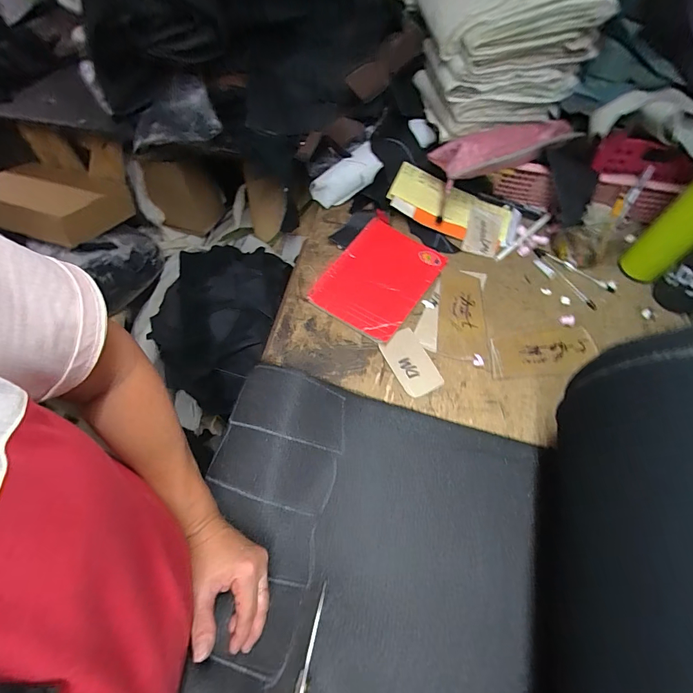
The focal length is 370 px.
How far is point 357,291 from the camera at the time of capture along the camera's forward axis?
0.571 meters

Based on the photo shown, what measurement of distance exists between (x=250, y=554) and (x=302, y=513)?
77 mm

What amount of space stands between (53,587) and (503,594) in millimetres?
400

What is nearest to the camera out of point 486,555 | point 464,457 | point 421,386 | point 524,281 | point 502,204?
point 486,555

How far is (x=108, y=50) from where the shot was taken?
73.3 cm

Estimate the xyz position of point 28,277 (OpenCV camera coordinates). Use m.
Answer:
(-0.193, -0.042, 0.223)

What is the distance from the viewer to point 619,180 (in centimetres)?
56.9

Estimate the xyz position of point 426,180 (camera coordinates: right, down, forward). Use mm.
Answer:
(142, -296, 657)

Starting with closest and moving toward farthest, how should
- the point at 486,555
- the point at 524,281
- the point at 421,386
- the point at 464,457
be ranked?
1. the point at 486,555
2. the point at 464,457
3. the point at 421,386
4. the point at 524,281

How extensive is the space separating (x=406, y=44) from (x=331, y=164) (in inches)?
8.71

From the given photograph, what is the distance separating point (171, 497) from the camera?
35.9 cm

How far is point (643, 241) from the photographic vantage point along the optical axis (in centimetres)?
56.5

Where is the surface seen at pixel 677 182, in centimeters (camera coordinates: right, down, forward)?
(48.5, -24.0, 54.0)

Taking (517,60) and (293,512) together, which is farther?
(517,60)

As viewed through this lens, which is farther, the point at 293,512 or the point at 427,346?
the point at 427,346

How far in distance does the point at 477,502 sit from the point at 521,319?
11.17 inches

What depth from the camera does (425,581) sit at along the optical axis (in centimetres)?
39.7

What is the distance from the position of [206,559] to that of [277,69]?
0.763 metres

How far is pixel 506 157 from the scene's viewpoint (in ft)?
1.837

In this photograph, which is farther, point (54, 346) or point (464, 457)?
point (464, 457)

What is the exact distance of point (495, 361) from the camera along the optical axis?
52.5 centimetres

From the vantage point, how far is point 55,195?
2.810 ft

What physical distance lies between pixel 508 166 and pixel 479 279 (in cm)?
18.3
